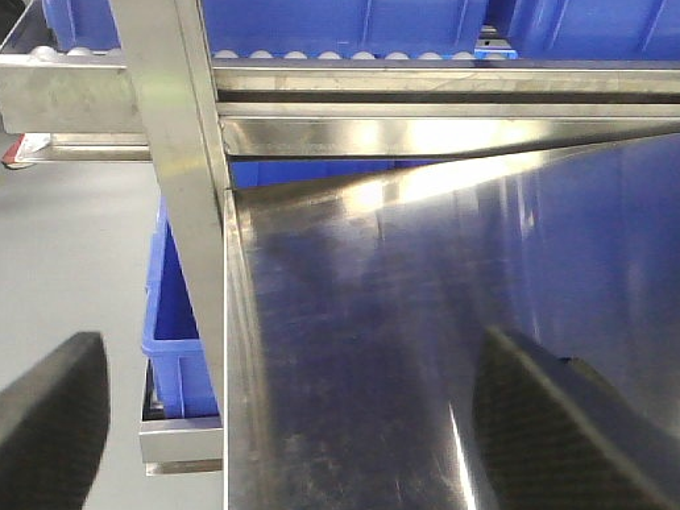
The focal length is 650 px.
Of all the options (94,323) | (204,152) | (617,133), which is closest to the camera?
(204,152)

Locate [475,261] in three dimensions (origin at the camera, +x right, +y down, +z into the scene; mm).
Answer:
(102, 5, 504)

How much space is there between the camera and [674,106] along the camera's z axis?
0.65 m

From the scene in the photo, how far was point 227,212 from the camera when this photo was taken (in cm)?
56.9

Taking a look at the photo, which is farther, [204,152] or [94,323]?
[94,323]

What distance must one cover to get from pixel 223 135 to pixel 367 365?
249 mm

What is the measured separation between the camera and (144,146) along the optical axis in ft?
2.00

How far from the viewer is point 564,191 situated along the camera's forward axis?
56.7 centimetres

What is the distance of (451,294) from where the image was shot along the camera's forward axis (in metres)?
0.48

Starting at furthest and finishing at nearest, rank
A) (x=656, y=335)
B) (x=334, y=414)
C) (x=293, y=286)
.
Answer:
(x=293, y=286), (x=656, y=335), (x=334, y=414)

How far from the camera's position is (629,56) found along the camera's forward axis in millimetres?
681

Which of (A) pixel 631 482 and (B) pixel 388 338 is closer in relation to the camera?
(A) pixel 631 482

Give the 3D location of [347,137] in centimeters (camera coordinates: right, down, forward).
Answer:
(0.7, -10.7, 58.8)

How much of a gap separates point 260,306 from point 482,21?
0.40 m

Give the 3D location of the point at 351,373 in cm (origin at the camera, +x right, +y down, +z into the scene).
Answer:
(0.7, 7.7, 43.0)

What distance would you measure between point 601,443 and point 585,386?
1.5 cm

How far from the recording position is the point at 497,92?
24.89 inches

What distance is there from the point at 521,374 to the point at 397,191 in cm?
48.1

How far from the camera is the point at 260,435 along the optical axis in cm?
39.8

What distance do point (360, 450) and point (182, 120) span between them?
305 mm

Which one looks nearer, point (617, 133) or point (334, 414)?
point (334, 414)

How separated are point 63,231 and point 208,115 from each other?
139.3cm

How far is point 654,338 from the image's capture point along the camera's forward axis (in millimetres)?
441
